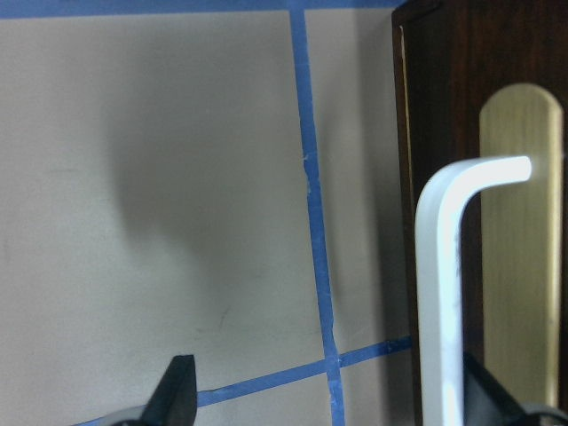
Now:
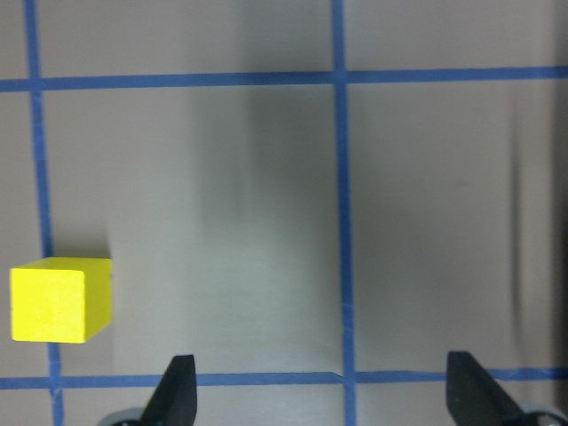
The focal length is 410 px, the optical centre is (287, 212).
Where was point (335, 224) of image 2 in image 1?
out of view
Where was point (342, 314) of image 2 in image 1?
out of view
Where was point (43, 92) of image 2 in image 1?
out of view
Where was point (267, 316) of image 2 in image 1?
out of view
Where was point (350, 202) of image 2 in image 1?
out of view
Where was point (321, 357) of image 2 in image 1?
out of view
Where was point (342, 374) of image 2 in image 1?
out of view
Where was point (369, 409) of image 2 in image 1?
out of view
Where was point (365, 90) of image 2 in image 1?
out of view
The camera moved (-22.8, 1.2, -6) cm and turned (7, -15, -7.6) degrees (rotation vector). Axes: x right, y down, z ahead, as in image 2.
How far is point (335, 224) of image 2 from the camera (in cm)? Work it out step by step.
Match in image 1: out of view, so can't triangulate
Depth by eye ≈ 32.6 cm
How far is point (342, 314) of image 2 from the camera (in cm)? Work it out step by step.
Match in image 1: out of view, so can't triangulate
Depth by eye ≈ 32.8 cm
